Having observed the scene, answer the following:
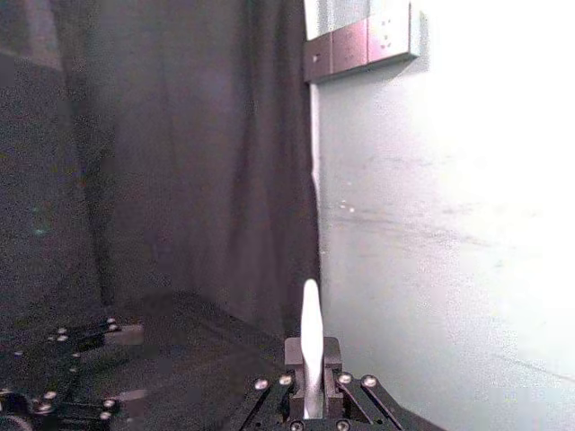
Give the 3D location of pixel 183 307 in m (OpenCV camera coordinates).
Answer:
(-0.195, 0.172, 0.666)

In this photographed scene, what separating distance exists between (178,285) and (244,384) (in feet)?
1.149

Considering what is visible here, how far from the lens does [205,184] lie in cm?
73.3

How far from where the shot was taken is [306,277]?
0.842 meters

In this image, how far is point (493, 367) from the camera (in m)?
0.616

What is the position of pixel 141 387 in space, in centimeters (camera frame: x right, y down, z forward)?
(-18.3, 21.6, 44.2)

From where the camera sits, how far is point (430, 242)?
0.669 metres

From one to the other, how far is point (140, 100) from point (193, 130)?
4.34 inches

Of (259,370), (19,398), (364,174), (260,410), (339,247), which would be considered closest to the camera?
(260,410)

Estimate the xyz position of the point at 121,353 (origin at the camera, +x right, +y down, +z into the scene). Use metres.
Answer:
(-0.244, 0.203, 0.519)

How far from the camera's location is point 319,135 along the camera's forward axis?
82.6cm

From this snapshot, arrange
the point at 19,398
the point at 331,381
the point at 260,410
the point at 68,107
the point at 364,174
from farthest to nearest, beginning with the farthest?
the point at 364,174, the point at 68,107, the point at 19,398, the point at 331,381, the point at 260,410

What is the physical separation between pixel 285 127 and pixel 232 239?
0.271 m

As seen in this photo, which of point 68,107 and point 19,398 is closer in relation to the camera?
point 19,398

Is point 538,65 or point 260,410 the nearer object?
point 260,410

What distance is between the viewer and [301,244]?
836 mm

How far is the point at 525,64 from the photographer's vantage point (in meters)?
0.519

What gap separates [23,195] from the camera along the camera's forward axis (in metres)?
0.582

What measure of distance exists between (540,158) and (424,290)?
1.009 ft

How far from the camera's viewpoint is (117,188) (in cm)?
65.9

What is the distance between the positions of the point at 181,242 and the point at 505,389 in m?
0.658

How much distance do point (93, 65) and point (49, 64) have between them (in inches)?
2.58
